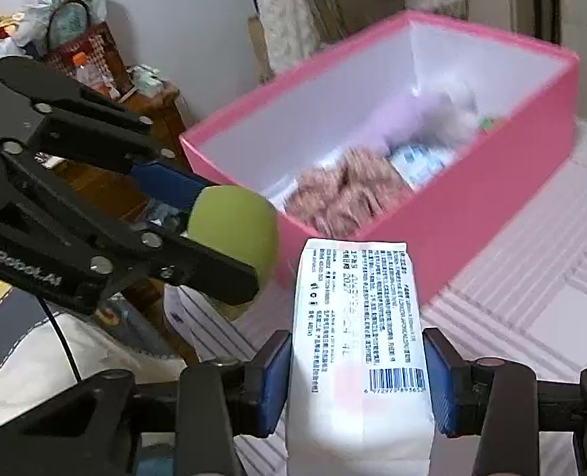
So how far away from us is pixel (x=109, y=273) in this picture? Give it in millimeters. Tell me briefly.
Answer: About 150 millimetres from the camera.
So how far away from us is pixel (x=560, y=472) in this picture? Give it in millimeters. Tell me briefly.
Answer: Close to 239 millimetres.
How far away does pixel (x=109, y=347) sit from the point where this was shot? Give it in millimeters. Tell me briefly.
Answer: 816 millimetres.
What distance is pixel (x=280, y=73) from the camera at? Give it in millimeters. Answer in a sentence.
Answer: That's 1099 millimetres.
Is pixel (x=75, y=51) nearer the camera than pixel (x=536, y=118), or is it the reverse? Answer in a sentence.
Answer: The nearer one is pixel (x=536, y=118).
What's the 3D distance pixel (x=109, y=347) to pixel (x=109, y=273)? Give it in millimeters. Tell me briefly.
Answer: Best guess: 738 millimetres.
